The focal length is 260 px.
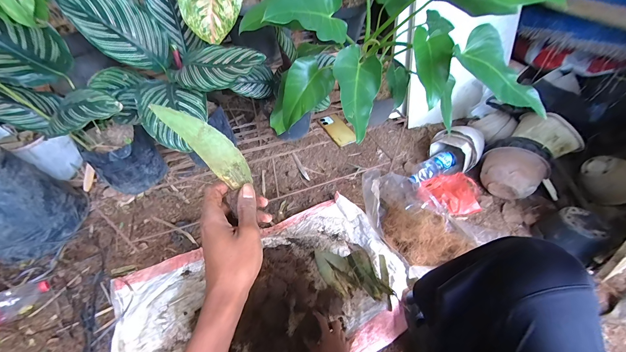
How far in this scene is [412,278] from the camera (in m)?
0.798

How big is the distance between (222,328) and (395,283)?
2.267 feet

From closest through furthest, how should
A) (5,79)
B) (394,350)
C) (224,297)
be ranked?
(224,297) → (5,79) → (394,350)

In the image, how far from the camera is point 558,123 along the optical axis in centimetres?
96.5

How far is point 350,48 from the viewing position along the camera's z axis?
0.533m

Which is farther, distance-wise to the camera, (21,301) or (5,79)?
(21,301)

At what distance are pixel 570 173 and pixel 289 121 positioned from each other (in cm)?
114.9

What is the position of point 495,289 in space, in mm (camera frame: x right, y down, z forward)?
(219, 137, 318)

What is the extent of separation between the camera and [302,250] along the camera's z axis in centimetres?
91.3

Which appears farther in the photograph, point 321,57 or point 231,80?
point 321,57

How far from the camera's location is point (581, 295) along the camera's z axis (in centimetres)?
28.2

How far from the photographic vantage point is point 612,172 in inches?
38.08

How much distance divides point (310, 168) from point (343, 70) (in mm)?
722

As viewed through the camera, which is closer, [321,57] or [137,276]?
[321,57]

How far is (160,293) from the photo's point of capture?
80.9cm

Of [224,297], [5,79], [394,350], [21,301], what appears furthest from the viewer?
[21,301]

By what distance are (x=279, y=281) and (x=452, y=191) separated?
77.3cm

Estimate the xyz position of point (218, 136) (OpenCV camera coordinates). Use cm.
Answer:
(-11.0, -4.6, 30.6)

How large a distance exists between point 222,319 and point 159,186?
106.0 centimetres

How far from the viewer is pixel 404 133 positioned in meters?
1.349

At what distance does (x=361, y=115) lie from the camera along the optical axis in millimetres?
524

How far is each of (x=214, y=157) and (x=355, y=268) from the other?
64.2 centimetres

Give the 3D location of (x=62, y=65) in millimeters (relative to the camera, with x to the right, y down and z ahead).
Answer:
(-496, -219, 522)
